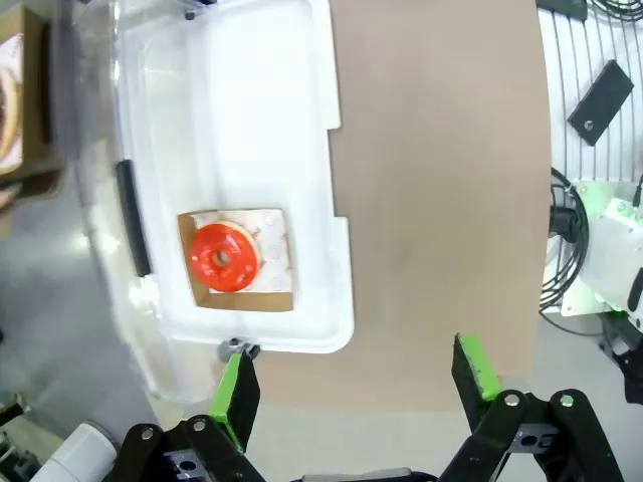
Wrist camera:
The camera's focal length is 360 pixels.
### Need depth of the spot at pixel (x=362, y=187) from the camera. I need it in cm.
41.1

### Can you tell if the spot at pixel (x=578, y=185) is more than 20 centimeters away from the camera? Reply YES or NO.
YES

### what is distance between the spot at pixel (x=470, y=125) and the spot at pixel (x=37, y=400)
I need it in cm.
371.7

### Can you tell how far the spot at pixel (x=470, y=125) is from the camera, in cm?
36.5

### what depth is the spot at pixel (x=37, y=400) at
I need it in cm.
236.6

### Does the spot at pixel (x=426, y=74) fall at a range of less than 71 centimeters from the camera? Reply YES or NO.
YES

